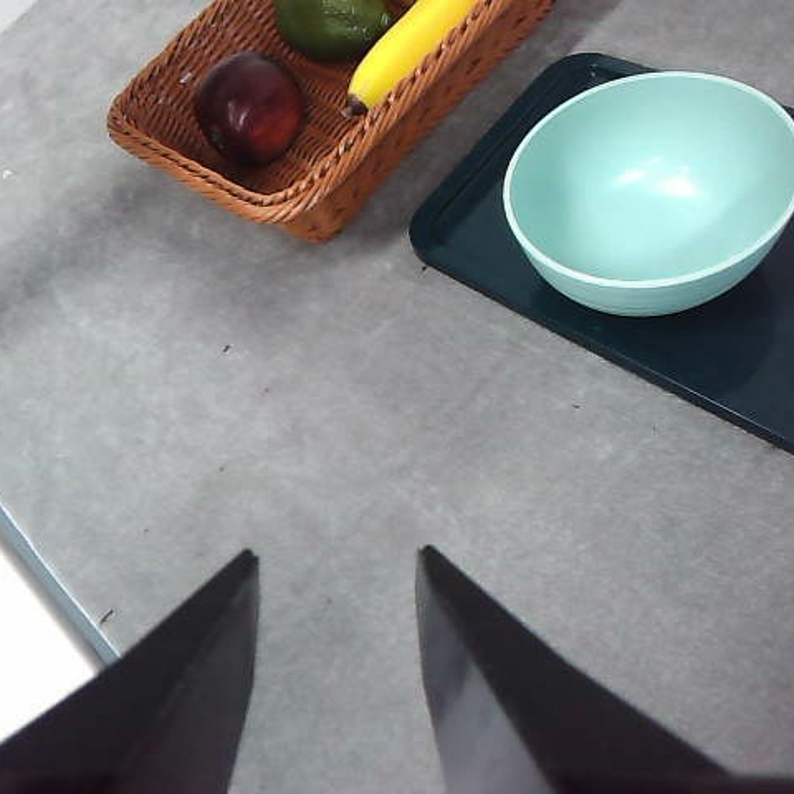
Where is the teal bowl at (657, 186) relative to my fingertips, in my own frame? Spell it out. right: six inches, up: one inch, forward: eleven inches
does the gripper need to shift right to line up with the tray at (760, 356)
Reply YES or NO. YES
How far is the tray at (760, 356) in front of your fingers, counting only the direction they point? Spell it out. eight inches
